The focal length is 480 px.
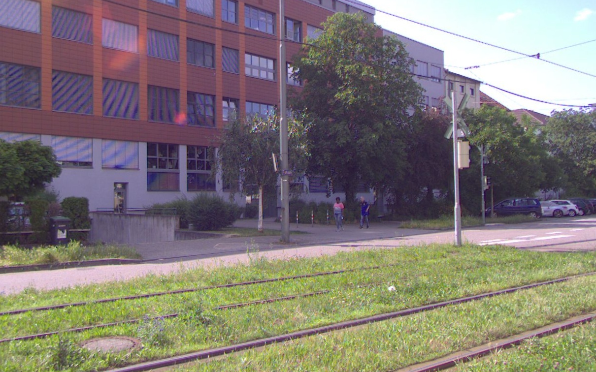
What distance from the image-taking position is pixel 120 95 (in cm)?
3414

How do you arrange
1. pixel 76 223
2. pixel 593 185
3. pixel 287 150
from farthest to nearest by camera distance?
1. pixel 593 185
2. pixel 287 150
3. pixel 76 223

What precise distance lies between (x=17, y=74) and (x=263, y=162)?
61.6 feet

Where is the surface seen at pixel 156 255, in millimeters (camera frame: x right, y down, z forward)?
(-4224, 1992, 14034)

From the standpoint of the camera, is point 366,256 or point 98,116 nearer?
point 366,256

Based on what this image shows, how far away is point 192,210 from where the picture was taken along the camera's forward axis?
78.7ft

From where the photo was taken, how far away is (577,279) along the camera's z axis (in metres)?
8.45

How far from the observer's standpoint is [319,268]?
973 centimetres

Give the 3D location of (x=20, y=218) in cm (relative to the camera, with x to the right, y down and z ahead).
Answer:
(-932, 105, 1531)

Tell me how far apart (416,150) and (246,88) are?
51.1ft

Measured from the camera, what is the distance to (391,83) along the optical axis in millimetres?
32836

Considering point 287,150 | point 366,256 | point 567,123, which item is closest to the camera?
point 366,256

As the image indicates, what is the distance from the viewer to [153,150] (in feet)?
143

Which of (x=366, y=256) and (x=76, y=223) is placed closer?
(x=366, y=256)

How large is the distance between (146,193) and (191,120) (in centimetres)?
714

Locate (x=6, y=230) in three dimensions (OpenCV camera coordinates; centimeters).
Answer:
(-964, 140, 1497)

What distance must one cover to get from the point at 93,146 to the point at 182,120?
7.73 meters

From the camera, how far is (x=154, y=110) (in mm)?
36266

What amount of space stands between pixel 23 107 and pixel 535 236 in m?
28.6

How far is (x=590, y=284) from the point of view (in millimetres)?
8079

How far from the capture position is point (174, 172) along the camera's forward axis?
37539 millimetres

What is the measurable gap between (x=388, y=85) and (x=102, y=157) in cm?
2023

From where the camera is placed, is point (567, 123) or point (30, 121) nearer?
point (30, 121)
